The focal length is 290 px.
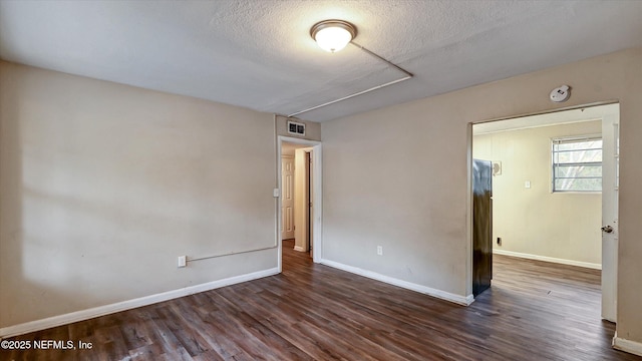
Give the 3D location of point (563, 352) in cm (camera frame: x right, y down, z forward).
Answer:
(195, 139, 233)

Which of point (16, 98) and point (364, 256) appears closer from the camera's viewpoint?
point (16, 98)

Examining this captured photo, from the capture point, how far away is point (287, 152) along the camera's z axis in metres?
7.12

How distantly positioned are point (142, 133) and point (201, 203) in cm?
104

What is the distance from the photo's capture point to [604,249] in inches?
114

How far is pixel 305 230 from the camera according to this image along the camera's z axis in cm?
593

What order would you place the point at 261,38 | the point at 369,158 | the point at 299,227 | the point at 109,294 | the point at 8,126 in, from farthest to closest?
the point at 299,227 → the point at 369,158 → the point at 109,294 → the point at 8,126 → the point at 261,38

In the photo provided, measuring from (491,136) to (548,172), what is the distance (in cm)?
118

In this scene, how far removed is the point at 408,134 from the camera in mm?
3809

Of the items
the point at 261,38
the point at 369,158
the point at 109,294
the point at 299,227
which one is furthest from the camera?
the point at 299,227

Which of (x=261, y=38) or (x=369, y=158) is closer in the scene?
(x=261, y=38)

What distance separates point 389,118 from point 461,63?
147 centimetres

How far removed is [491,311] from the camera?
3082 mm

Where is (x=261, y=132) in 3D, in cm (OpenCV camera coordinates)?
(-89, -71, 430)

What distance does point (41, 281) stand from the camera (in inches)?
106

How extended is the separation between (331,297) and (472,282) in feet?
5.48

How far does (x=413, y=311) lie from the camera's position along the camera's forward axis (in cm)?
309

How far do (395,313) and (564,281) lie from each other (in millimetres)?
2781

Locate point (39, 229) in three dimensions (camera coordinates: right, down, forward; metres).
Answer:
(-2.64, 0.46, 2.70)

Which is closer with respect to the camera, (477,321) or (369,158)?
(477,321)

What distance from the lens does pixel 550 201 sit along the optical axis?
509 centimetres

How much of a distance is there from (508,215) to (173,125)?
19.5ft

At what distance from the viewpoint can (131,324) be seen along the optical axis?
2.80 metres
